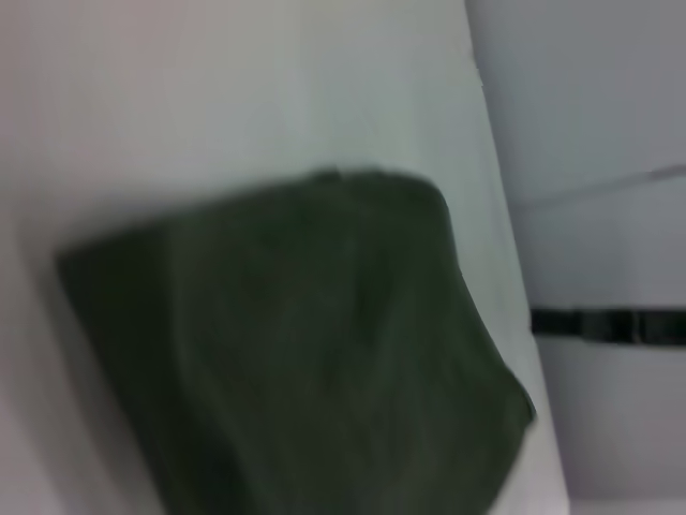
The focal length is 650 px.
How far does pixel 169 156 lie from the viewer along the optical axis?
0.286 m

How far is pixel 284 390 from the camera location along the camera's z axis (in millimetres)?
267

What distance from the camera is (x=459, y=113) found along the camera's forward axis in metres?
0.699

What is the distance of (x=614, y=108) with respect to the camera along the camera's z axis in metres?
0.754

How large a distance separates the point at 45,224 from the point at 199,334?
6.4 centimetres

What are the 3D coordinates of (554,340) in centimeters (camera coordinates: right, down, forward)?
(26.6, 9.6, 80.0)

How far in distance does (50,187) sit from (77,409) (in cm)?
7.7

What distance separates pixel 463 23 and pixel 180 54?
1.875 ft

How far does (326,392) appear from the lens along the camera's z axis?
0.292m

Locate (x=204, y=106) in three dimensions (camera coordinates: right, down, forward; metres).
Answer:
(-0.063, -0.074, 0.314)

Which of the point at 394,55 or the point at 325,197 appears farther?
the point at 394,55

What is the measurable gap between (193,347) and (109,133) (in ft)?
0.304

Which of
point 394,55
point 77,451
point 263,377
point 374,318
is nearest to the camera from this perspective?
point 77,451

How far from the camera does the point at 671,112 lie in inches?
28.60

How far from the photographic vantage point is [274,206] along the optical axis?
0.309m

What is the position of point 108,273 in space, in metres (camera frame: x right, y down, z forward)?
(-0.076, 0.004, 0.221)

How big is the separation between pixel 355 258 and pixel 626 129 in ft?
1.775

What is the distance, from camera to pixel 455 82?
707 mm

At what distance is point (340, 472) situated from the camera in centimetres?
28.6

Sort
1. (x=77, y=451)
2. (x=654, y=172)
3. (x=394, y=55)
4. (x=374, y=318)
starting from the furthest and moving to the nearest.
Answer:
1. (x=654, y=172)
2. (x=394, y=55)
3. (x=374, y=318)
4. (x=77, y=451)

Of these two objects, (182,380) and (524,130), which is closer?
(182,380)

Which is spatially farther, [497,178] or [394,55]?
[497,178]

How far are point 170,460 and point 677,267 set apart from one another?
670 millimetres
